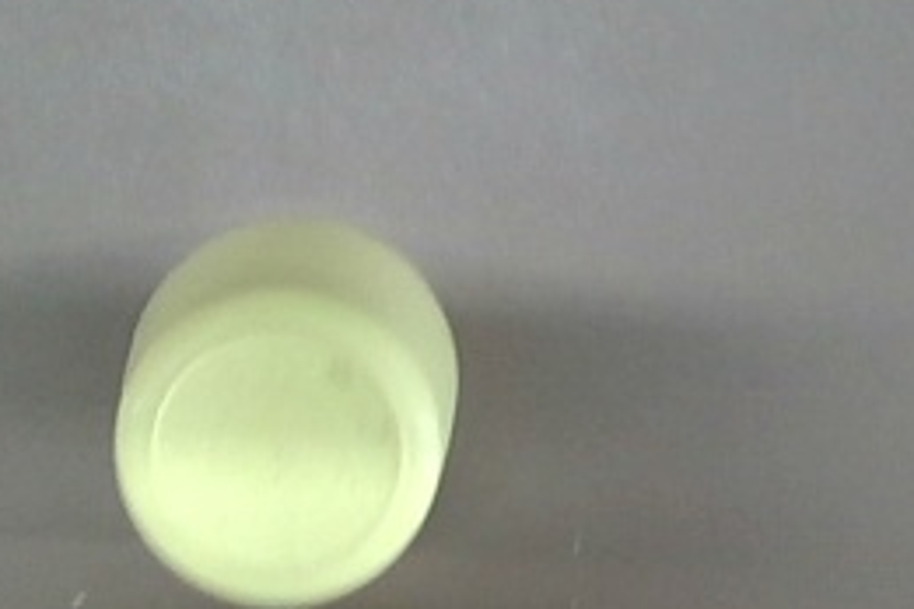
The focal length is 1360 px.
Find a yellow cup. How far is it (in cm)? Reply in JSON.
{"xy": [288, 397], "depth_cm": 23.1}
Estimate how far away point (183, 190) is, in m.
0.306
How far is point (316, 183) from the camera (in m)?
0.307
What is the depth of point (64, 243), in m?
0.306
